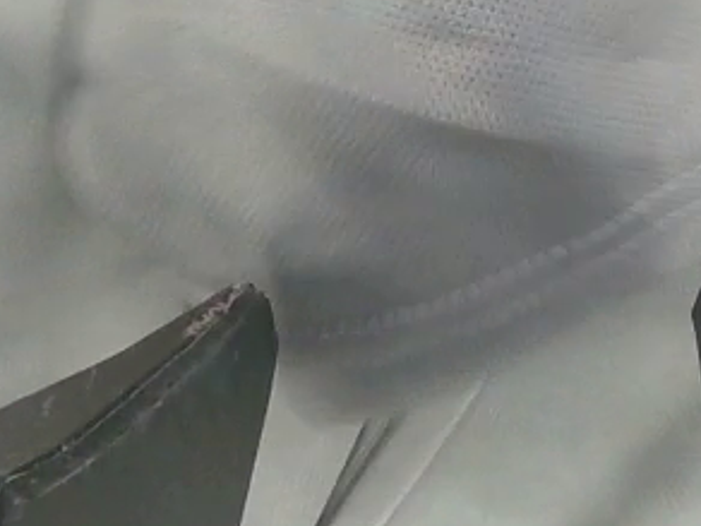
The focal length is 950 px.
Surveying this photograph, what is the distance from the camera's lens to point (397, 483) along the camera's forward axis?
190 millimetres

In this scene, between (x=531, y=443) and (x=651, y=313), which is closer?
(x=651, y=313)

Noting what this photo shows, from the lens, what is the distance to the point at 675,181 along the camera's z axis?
147mm

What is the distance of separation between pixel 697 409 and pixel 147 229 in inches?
4.28

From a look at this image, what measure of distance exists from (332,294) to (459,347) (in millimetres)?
25

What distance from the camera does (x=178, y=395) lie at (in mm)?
111

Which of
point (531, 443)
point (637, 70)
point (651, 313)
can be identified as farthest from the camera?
point (531, 443)

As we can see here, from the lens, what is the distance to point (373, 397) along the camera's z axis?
6.70 inches

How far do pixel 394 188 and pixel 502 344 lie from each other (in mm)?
37

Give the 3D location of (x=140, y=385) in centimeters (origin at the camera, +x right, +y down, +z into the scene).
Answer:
(-2.2, 1.3, 10.6)

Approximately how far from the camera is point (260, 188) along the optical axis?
15.2cm

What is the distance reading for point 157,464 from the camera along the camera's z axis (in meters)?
0.10

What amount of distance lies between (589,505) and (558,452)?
0.68 inches

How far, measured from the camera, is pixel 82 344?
0.18 meters

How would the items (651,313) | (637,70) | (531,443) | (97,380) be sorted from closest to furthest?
(97,380)
(637,70)
(651,313)
(531,443)

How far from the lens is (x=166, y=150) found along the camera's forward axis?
154 mm

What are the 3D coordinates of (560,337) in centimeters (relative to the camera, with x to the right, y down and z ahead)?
(3.8, 1.3, 16.9)

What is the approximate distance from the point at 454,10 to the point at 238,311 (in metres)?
0.05

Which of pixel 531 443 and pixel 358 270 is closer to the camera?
pixel 358 270

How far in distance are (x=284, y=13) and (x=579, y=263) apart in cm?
6.3

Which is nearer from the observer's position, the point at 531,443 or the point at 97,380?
the point at 97,380

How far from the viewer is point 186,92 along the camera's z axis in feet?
0.49

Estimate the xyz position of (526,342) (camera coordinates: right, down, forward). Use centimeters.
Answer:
(3.2, 1.4, 16.8)
